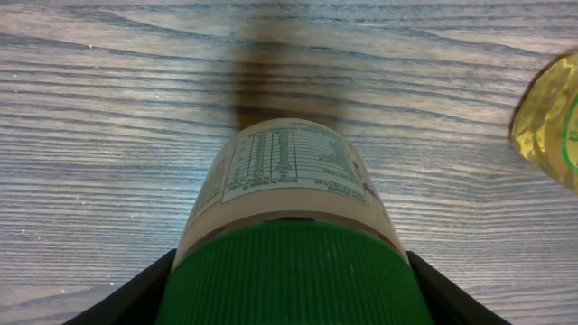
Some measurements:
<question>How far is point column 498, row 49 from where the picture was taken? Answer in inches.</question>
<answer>about 5.4in</answer>
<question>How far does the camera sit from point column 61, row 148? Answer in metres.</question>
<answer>about 0.149m</answer>
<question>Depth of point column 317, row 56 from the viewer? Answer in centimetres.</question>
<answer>about 13.5cm</answer>
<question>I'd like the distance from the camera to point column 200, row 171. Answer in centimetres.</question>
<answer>about 15.8cm</answer>
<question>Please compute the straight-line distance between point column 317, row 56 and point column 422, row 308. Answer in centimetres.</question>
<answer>about 10.9cm</answer>
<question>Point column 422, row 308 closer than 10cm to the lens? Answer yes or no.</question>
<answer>yes</answer>
